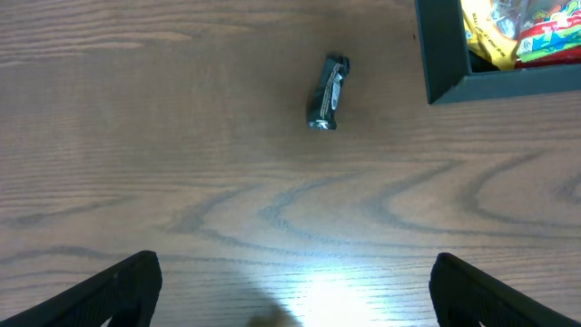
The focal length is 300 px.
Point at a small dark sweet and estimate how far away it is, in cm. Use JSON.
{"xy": [336, 68], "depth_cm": 30.7}
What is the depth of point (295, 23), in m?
0.340
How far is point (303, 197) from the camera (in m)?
0.320
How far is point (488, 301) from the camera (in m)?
0.068
